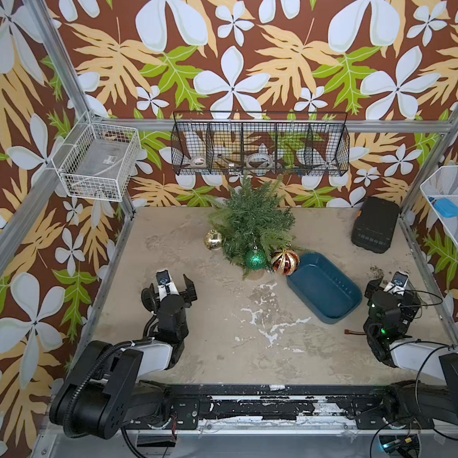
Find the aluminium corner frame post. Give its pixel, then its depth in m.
(37, 190), 0.707 m
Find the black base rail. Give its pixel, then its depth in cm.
(190, 407), 76.3 cm
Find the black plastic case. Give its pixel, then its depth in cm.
(375, 222), 115.0 cm
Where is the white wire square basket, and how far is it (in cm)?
(99, 161), 87.5 cm
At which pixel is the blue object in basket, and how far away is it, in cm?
(446, 207), 87.7 cm
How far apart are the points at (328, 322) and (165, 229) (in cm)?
72.0
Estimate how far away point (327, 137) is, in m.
0.966
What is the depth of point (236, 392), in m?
0.810
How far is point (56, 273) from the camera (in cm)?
80.7
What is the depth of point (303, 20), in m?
0.737
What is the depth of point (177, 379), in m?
0.816
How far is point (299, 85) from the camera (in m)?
0.870
